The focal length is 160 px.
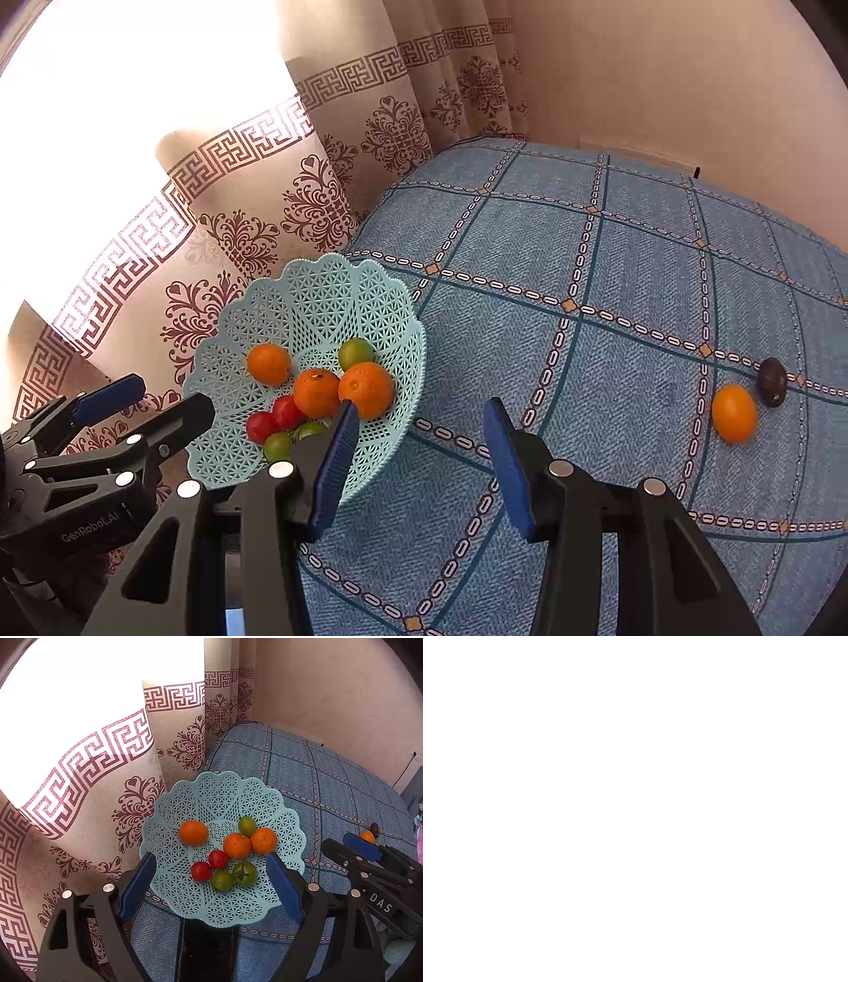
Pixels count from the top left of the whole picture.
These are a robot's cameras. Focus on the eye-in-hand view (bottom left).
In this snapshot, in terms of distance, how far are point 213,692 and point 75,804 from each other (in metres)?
0.418

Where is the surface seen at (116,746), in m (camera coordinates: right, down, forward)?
(-0.091, -0.064, 0.131)

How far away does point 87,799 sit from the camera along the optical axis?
0.128 meters

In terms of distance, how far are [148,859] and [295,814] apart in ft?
0.651

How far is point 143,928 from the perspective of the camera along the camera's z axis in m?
0.167

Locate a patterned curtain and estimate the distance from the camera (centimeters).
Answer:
(111, 786), 15.5 centimeters

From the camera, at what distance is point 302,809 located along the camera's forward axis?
28.1 centimetres

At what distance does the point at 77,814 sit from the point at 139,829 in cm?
11.9

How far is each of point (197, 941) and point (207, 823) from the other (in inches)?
7.15

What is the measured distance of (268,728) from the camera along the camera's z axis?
46.7 cm

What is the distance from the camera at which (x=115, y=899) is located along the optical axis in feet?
0.212

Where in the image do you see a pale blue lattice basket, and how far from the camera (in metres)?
(225,794), 0.267 metres

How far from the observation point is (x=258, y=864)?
8.78 inches

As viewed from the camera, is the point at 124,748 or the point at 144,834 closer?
the point at 124,748

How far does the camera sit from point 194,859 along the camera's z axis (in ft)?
0.755

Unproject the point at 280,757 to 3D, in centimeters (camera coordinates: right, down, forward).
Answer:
(17.7, -13.5, 36.2)

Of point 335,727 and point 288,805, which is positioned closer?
point 288,805

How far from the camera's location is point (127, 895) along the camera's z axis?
2.65 inches

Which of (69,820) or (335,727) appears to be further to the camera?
(335,727)
